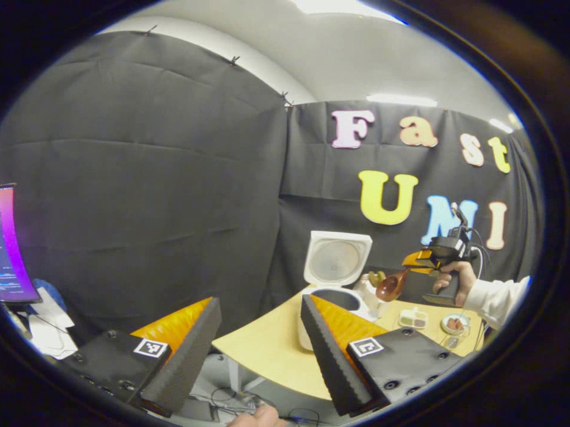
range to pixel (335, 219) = 119 cm.
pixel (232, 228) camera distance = 102 cm.
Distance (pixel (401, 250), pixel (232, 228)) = 101 cm.
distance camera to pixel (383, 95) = 234 cm.
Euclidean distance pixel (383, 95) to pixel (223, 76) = 300 cm.
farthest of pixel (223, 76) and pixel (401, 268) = Pixel (401, 268).
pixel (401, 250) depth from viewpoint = 97 cm.
